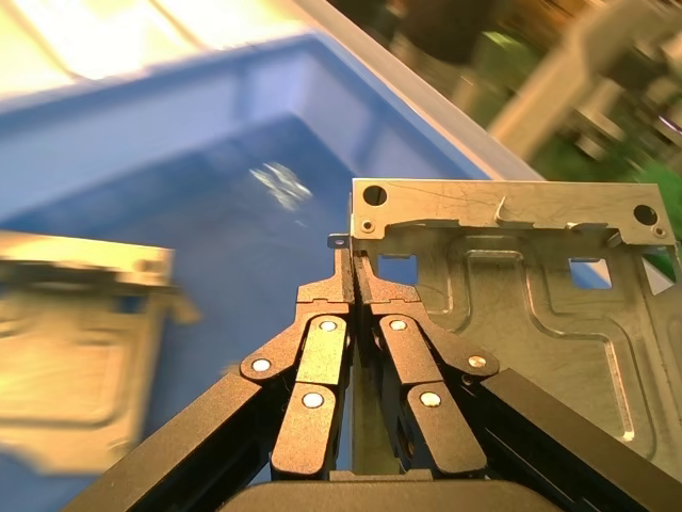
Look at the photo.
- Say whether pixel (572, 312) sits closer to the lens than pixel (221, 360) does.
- yep
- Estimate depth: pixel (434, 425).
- around 8.3 cm
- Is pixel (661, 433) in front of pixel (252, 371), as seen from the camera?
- nope
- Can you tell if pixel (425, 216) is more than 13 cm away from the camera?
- yep
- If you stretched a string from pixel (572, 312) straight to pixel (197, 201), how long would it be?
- around 24.4 cm
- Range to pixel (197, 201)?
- around 32.0 cm
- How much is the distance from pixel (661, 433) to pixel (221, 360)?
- around 20.4 cm
